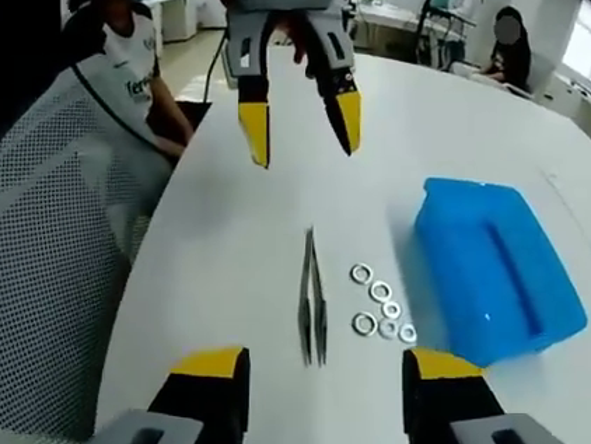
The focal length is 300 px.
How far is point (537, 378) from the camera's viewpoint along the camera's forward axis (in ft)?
0.532

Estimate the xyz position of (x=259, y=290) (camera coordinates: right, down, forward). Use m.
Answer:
(-0.028, 0.052, 0.221)

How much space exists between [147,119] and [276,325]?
80.3cm

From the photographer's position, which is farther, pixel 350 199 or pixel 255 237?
pixel 350 199

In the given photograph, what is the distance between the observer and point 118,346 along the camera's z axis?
0.175 m

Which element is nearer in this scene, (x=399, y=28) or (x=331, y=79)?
(x=331, y=79)

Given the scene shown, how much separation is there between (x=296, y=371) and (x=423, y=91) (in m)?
0.598

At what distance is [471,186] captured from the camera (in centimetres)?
24.8

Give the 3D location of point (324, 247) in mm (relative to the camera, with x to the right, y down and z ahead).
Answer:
(24, 22, 253)

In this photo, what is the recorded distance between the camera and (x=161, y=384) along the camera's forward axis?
0.534 feet

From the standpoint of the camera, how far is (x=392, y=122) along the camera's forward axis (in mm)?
426

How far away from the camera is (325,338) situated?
197 millimetres

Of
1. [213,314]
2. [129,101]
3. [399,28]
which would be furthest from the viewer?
[399,28]

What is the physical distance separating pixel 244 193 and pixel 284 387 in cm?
18.5

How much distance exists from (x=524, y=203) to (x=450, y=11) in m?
1.849

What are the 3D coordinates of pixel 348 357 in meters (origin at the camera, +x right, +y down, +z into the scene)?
(0.034, 0.094, 0.187)

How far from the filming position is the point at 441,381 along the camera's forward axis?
7.4cm

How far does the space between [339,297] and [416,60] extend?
2227mm

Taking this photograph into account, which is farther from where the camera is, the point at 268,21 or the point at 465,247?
the point at 465,247

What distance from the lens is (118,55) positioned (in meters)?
0.544

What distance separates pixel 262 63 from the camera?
20.1cm

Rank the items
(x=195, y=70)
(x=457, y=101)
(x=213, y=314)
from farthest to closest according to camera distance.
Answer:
(x=195, y=70) > (x=457, y=101) > (x=213, y=314)

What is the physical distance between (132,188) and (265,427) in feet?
0.792
